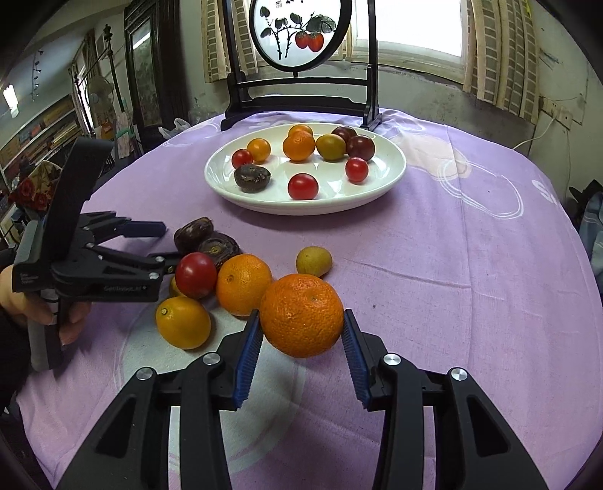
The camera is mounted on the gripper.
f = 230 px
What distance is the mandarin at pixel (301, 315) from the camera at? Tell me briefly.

Approximately 0.104 meters.

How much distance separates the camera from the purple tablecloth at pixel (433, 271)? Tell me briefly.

I'd estimate 0.177 meters.

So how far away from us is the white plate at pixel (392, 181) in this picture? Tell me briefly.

It's roughly 0.206 meters from the lens.

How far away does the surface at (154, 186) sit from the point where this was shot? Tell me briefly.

Somewhere near 0.314 meters.

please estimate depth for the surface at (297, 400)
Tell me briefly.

Its depth is about 0.122 meters.

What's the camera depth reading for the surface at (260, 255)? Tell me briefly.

0.202 meters.

